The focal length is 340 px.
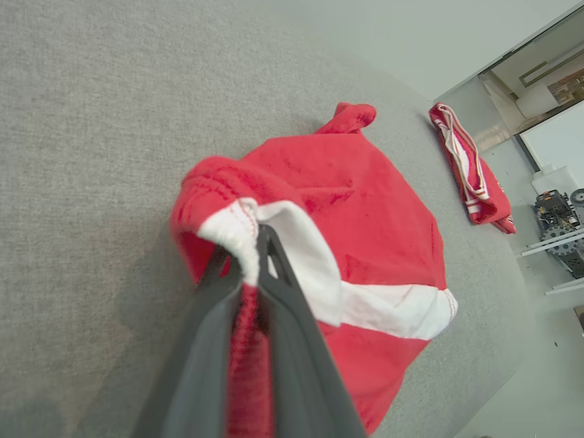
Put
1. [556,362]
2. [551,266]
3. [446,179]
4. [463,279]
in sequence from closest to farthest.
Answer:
[463,279], [446,179], [556,362], [551,266]

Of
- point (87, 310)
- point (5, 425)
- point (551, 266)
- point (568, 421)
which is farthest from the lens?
point (551, 266)

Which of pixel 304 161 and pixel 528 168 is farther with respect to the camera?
pixel 528 168

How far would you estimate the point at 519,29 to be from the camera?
1.02 m

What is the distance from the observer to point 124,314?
13.8 centimetres

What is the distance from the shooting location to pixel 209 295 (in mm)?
75

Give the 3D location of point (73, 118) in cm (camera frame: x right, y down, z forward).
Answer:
(-10.9, -5.1, 15.2)

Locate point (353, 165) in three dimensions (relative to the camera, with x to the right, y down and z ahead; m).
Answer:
(0.042, -0.037, 0.240)

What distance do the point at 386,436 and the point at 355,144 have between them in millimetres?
207

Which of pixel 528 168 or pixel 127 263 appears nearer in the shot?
pixel 127 263

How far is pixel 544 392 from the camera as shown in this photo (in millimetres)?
1476

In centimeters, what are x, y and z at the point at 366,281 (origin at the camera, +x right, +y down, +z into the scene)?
(4.5, 3.8, 21.4)

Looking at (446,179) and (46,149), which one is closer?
(46,149)

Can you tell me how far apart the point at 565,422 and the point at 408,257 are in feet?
5.99

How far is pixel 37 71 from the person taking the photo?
148 mm

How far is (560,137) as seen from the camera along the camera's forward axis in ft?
11.08

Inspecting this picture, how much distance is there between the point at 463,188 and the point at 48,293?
0.52 metres

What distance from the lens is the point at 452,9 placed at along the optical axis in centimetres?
87.7

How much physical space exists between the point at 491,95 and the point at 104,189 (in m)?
4.46

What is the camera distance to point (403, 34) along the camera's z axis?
0.91 m

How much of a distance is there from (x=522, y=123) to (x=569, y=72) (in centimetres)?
68.6

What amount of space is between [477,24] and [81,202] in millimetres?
1131

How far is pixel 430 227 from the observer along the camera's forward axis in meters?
0.30
